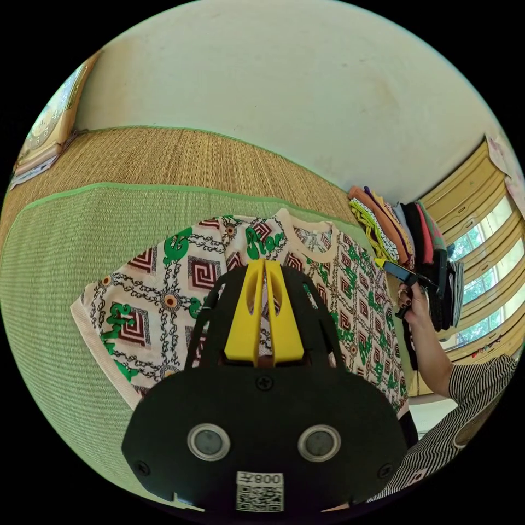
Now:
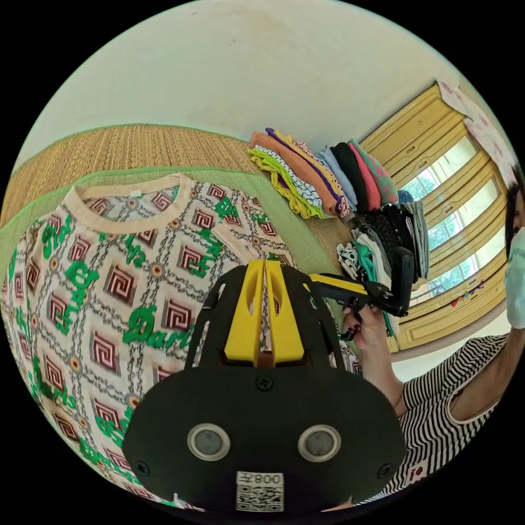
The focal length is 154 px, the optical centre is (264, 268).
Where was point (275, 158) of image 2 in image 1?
[370, 214]
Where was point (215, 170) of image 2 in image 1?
[340, 221]
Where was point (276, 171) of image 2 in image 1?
[370, 226]
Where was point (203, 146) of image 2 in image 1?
[325, 193]
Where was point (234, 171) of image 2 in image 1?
[348, 223]
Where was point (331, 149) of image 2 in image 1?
[401, 205]
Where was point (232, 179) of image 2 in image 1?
[349, 231]
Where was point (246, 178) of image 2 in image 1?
[354, 230]
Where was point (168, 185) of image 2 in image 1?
[325, 231]
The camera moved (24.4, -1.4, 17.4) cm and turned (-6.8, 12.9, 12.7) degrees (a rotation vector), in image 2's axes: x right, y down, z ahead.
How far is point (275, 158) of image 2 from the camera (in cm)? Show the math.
In image 1: (370, 214)
Lens distortion: too large to triangulate
Estimated depth ≈ 48.6 cm
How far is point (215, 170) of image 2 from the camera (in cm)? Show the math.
In image 1: (340, 221)
Lens distortion: too large to triangulate
Estimated depth ≈ 35.8 cm
